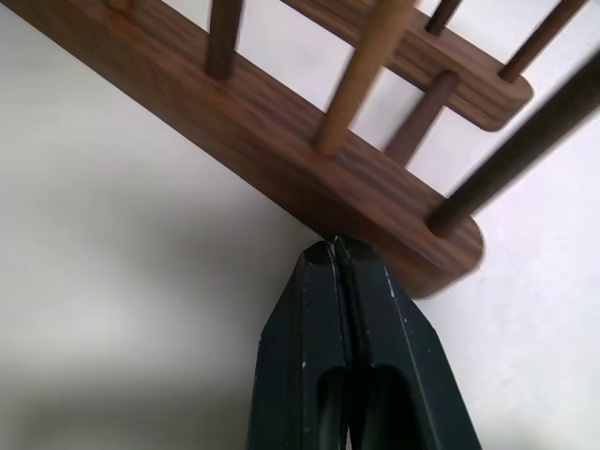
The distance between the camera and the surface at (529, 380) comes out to 10 cm.
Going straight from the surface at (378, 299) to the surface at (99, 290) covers 6 cm.
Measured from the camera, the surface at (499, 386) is 10 cm away.
